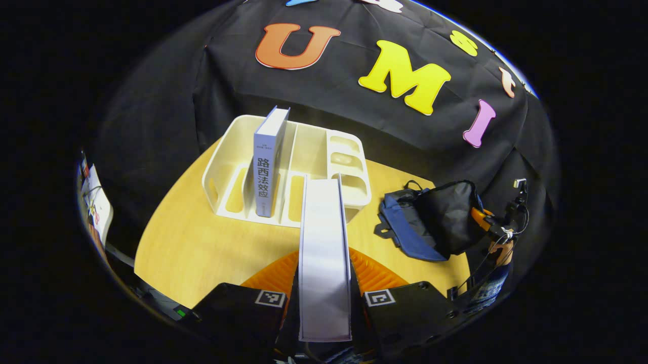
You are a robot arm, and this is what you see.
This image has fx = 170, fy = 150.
Tell me the distance between pixel (326, 162) and pixel (372, 133). In millimetres, please. Roughly is fine. Tell me briefly.
=> Roughly 377 millimeters.
Of pixel (309, 65) and pixel (369, 141), which has the smaller depth? Tell me briefly.
=> It's pixel (309, 65).
Which one is more distant from the lens: pixel (317, 79) or pixel (326, 162)? Tell me briefly.
=> Pixel (317, 79) is farther.
